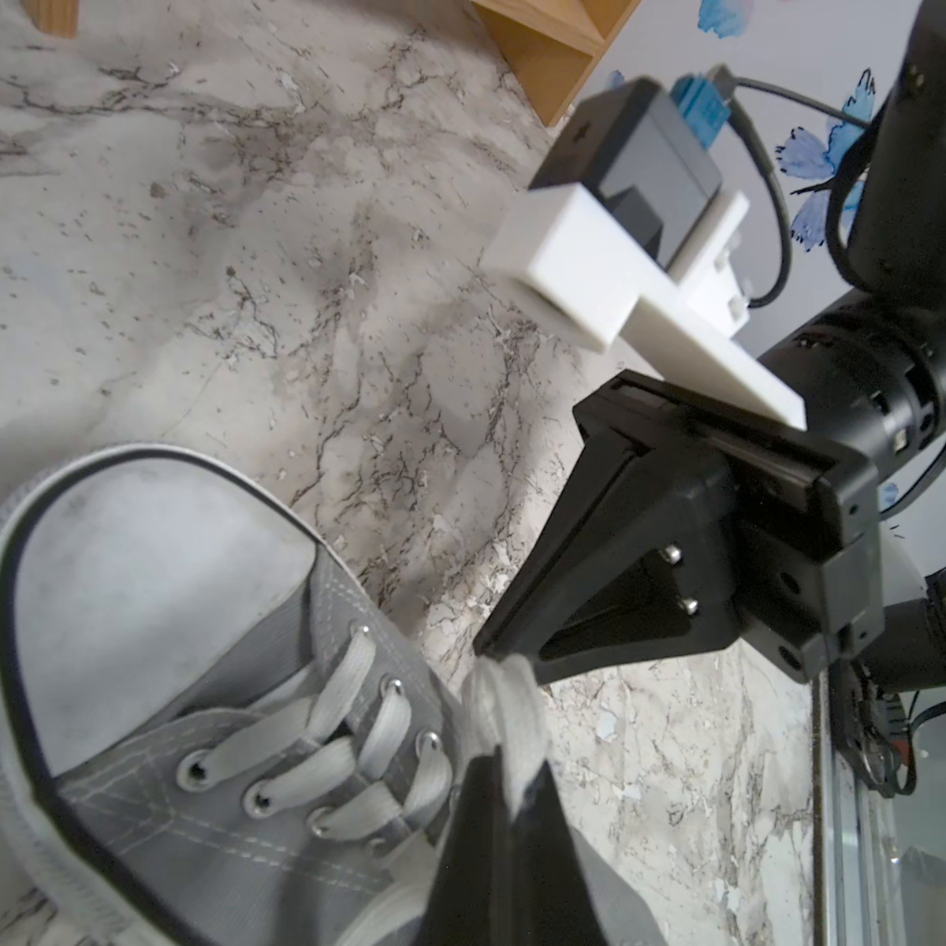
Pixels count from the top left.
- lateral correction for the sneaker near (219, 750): Left
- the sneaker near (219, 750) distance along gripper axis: 17 millimeters
